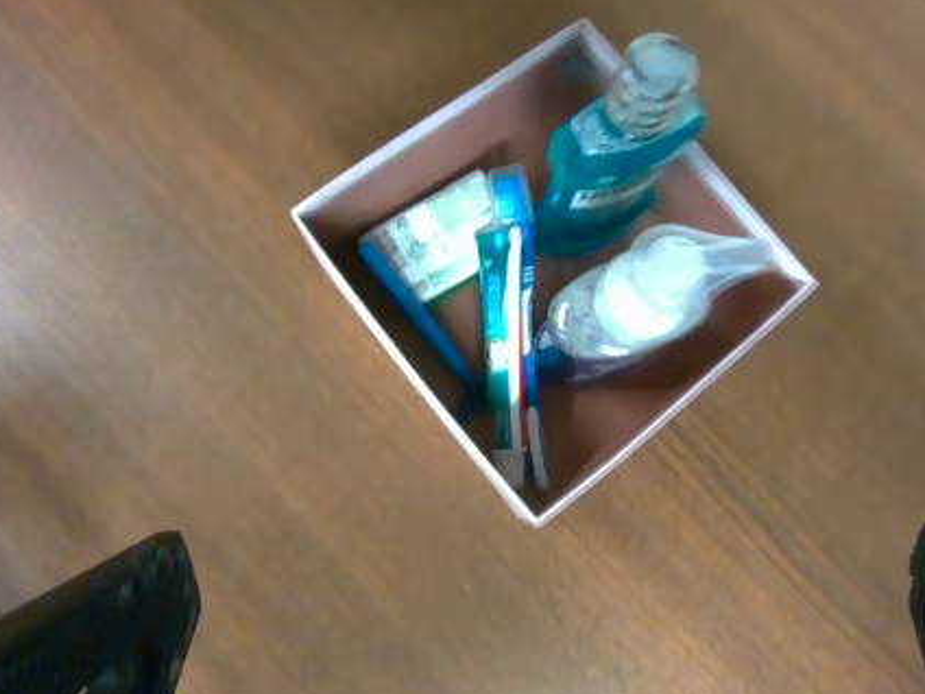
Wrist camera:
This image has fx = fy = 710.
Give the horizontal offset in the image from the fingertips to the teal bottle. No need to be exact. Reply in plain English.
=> The lateral shift required before the jaws line up with the teal bottle is 4 centimetres to the right.
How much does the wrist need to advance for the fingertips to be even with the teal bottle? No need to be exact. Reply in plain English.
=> Looking down the gripper's axis, the fingertips are behind the teal bottle by 25 centimetres.
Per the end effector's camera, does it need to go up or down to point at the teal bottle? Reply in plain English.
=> In the wrist camera frame, the gripper points at the teal bottle by going up.
